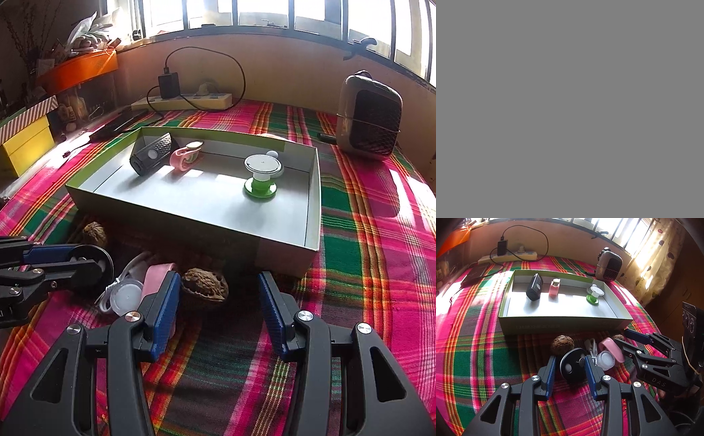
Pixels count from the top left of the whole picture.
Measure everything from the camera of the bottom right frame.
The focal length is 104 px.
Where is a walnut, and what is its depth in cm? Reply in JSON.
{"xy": [562, 344], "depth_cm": 11.5}
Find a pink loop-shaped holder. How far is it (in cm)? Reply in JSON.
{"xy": [612, 349], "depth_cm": 14.3}
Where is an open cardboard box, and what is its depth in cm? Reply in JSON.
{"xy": [563, 323], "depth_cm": 14.0}
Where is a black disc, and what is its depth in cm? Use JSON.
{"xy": [572, 365], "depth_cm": 11.2}
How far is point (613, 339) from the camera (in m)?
0.161
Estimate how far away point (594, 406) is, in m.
0.105
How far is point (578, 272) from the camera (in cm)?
35.7
